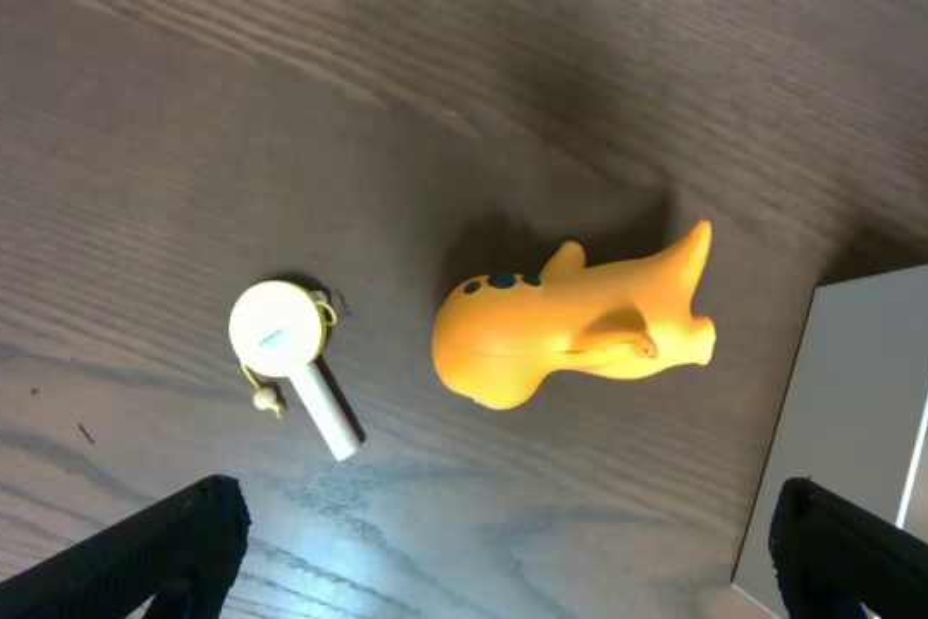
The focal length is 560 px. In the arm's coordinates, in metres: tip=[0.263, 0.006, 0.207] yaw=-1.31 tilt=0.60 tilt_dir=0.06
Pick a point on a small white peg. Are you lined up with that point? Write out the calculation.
Small white peg: pixel (280, 329)
Spot straight below the gripper: (445, 420)
Offset right in the image: about -0.087 m
Offset up in the image: about 0.048 m
Image right, in the arm's axes = (cos(yaw), sin(yaw)) = (cos(-1.31), sin(-1.31)) = (0.258, -0.966)
Image up, in the arm's axes = (-sin(yaw), cos(yaw)) = (0.966, 0.258)
Move = offset right * image right + offset up * image up = -0.087 * (0.258, -0.966) + 0.048 * (0.966, 0.258) = (0.024, 0.096) m
Goal = tip + move = (0.263, 0.006) + (0.024, 0.096) = (0.287, 0.102) m
Distance to move = sqrt(0.024^2 + 0.096^2) = 0.099 m
Lined up (within 0.02 m)? 0.099 >= 0.02, so no
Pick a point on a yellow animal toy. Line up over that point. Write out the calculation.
Yellow animal toy: pixel (566, 324)
Spot straight below the gripper: (445, 420)
Offset right in the image: about 0.052 m
Offset up in the image: about 0.048 m
Image right, in the arm's axes = (cos(yaw), sin(yaw)) = (cos(-1.31), sin(-1.31)) = (0.258, -0.966)
Image up, in the arm's axes = (-sin(yaw), cos(yaw)) = (0.966, 0.258)
Move = offset right * image right + offset up * image up = 0.052 * (0.258, -0.966) + 0.048 * (0.966, 0.258) = (0.060, -0.038) m
Goal = tip + move = (0.263, 0.006) + (0.060, -0.038) = (0.323, -0.032) m
Distance to move = sqrt(0.060^2 + (-0.038)^2) = 0.071 m
Already lined up (within 0.02 m)? 0.071 >= 0.02, so no
